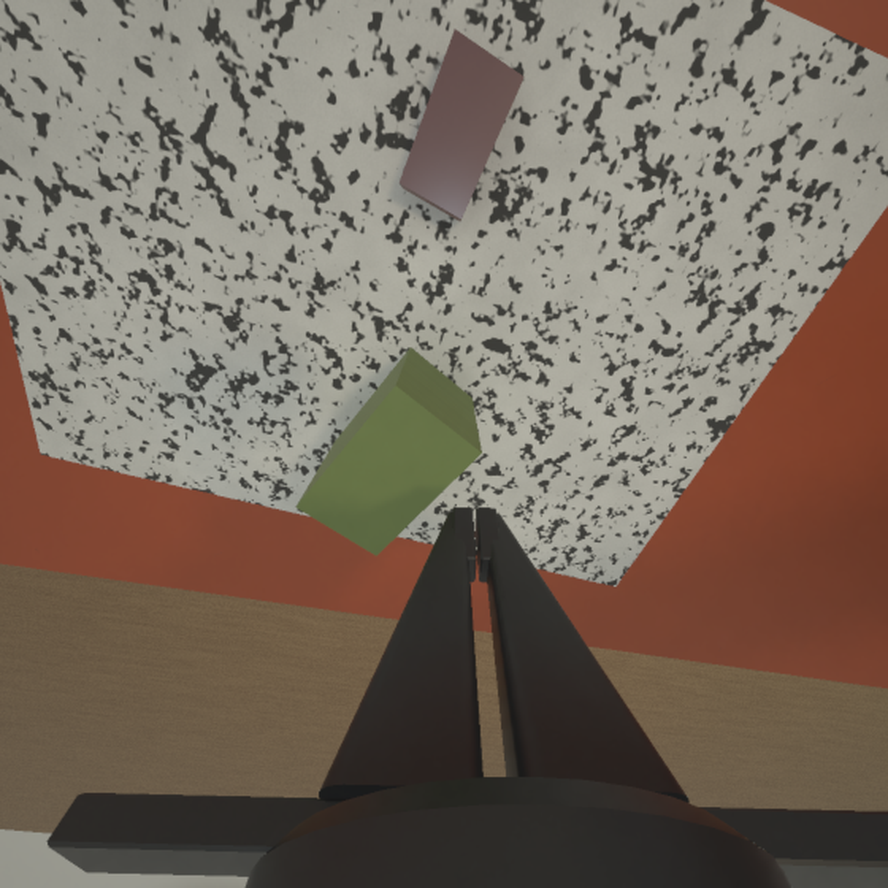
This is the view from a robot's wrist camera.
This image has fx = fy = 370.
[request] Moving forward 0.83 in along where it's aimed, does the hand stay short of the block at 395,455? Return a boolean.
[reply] True
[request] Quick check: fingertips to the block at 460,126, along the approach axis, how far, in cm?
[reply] 8.6 cm.
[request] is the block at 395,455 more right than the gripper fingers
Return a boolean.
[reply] False
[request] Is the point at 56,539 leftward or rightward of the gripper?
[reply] Left.
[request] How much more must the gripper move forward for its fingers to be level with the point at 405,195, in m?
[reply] 0.100 m.
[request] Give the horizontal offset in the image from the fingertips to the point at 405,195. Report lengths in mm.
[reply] Left by 29 mm.
